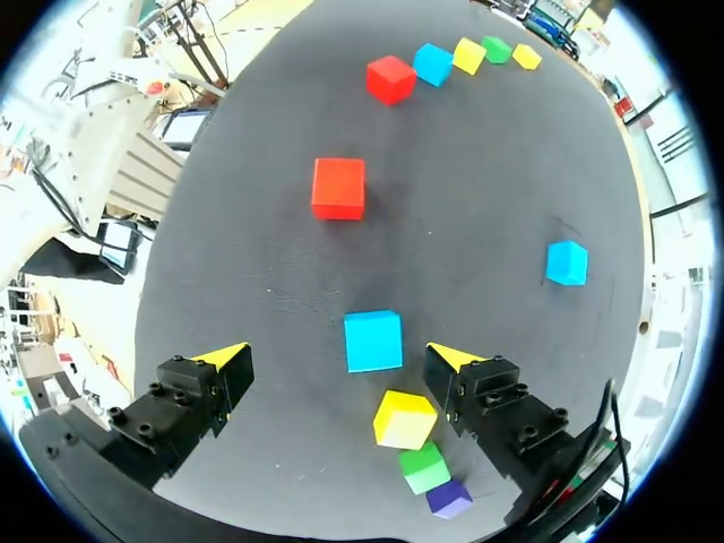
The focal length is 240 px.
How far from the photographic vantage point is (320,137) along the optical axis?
0.539 feet

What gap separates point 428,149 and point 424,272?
0.094 meters

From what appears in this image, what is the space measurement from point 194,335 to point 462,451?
240 mm

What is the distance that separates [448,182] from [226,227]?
0.547 feet

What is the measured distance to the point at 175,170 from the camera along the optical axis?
0.414 metres

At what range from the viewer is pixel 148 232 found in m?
0.450

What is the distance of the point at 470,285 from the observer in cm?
15.2

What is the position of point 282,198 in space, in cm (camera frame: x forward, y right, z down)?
(16.0, -4.5, -4.6)

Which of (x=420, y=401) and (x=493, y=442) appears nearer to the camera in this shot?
(x=493, y=442)

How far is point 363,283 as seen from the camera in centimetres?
15.3

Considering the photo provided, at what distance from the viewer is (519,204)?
0.515 feet

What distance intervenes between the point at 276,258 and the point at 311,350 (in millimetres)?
65

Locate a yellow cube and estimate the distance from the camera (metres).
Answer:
(406, 420), 0.115 metres

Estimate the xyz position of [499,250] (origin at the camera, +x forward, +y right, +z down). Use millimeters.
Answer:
(154, 115, -10)

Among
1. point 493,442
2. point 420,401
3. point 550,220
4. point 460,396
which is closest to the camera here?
point 493,442

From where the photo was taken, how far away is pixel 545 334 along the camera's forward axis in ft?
0.480

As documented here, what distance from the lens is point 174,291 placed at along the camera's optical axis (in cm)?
15.5

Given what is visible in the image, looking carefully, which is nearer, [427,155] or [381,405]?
[381,405]
